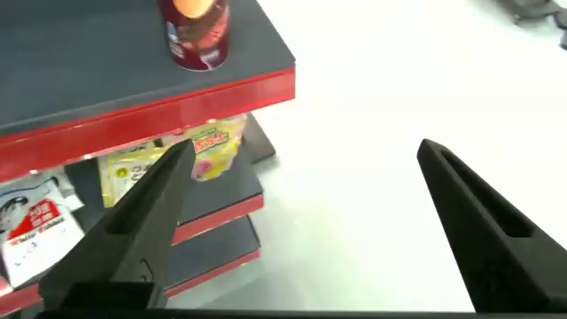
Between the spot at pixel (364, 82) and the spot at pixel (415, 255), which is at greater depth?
The spot at pixel (364, 82), I'd say.

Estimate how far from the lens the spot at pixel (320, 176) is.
The depth is 1.43 meters.

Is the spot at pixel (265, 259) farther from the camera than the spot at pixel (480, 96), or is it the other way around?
The spot at pixel (480, 96) is further.

